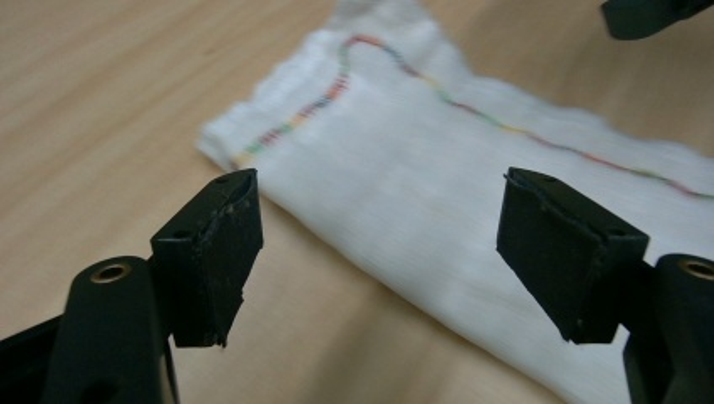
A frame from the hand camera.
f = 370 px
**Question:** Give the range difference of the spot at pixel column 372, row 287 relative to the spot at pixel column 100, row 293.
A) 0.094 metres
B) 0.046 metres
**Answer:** A) 0.094 metres

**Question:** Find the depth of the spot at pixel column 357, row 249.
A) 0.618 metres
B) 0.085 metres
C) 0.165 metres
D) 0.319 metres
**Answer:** C) 0.165 metres

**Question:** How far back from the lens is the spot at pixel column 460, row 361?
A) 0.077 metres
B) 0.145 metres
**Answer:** B) 0.145 metres

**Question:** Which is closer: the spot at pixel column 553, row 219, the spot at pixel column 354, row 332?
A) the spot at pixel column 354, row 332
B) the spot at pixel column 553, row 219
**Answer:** B) the spot at pixel column 553, row 219

